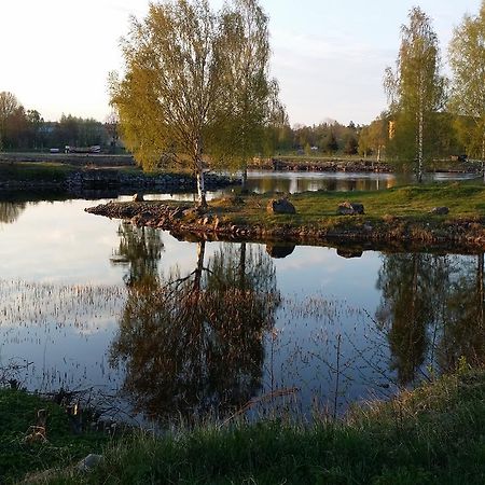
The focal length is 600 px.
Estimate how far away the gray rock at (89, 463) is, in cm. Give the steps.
Edges: (79, 470), (100, 454)
Real span ≈ 27.0 cm
Span in pixels = √((100 - 79)² + (470 - 454)²) = 26 px
Depth = focal length × real span / span in pixels = 600 × 27.0 / 26 = 623.1 cm
